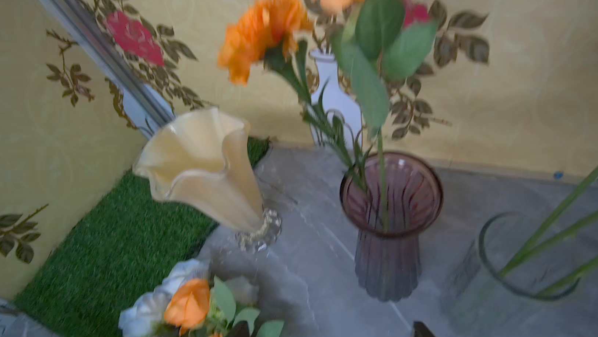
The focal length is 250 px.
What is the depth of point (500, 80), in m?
0.383
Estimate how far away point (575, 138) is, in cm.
41.2
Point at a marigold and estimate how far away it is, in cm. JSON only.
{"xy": [277, 16], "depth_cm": 17.0}
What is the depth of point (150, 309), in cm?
37.1
